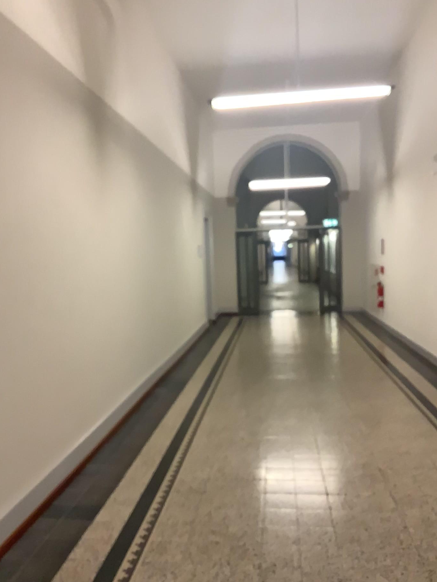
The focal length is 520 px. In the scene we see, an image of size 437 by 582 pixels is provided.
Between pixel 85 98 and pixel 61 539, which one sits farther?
pixel 85 98

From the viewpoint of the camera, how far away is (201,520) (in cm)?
300

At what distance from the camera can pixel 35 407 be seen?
3.20 m

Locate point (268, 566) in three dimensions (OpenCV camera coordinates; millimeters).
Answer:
(247, 1363, 2555)

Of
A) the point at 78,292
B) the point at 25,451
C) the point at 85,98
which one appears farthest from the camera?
the point at 85,98

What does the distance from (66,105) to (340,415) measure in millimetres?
3521

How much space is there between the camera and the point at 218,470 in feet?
12.1

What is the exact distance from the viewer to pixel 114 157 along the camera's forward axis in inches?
192

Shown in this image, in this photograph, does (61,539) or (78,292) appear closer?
(61,539)

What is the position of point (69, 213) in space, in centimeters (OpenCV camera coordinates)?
(-111, -58, 382)

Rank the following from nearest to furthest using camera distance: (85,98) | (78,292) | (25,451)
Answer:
1. (25,451)
2. (78,292)
3. (85,98)

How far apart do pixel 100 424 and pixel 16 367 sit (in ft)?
4.98

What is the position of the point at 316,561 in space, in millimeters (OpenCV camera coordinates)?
(489, 1350, 2574)

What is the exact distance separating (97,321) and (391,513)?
2668 millimetres

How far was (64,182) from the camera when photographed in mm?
3757

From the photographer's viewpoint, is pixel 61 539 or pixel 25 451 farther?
pixel 25 451

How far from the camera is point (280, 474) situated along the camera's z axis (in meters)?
3.56

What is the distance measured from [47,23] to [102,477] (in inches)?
125

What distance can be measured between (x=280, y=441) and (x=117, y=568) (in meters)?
1.92

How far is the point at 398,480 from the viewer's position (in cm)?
344

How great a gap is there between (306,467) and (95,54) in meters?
3.82

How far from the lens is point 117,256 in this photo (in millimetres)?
4939

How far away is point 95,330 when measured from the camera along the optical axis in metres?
4.32
